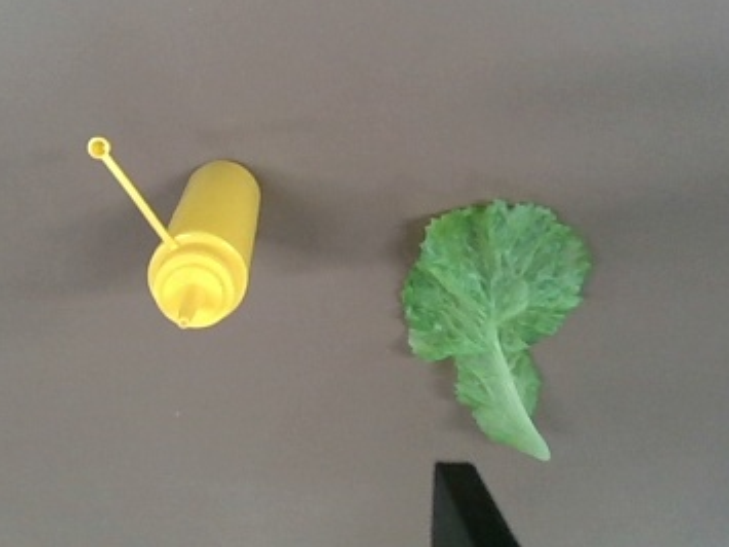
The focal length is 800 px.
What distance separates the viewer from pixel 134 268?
51.1 centimetres

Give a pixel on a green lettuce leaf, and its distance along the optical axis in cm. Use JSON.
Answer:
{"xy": [491, 301], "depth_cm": 51.5}

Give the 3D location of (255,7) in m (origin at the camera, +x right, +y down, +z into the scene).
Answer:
(-0.064, -0.157, 0.453)

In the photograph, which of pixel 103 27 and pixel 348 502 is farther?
pixel 348 502

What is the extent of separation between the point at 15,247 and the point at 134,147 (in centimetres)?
10.8

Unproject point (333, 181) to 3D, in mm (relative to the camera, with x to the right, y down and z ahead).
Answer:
(-20, -58, 499)

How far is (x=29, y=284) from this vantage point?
0.510m

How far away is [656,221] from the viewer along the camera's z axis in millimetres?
525

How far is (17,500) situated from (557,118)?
461mm

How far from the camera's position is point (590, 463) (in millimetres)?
592

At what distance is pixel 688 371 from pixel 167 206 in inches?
14.26

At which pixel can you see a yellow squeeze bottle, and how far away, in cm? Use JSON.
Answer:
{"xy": [206, 239], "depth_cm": 36.5}

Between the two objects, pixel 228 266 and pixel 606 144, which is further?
pixel 606 144

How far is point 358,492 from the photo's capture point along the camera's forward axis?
1.932 ft

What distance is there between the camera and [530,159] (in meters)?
0.503

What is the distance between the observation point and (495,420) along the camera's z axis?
0.537 meters

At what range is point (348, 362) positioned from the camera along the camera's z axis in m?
0.549

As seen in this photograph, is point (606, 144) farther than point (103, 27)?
Yes

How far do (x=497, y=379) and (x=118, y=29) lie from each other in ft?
1.054
